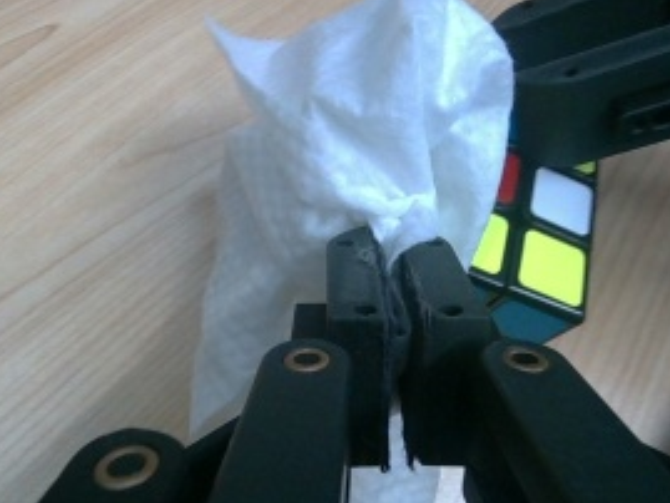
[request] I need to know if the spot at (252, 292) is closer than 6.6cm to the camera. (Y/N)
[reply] N
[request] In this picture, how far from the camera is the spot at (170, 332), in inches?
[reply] Roughly 5.8in
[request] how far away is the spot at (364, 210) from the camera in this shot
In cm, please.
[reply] Roughly 8.8cm
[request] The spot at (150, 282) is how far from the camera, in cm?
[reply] Roughly 15.2cm
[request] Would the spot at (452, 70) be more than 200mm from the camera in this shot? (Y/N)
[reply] N
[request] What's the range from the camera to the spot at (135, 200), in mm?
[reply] Roughly 162mm
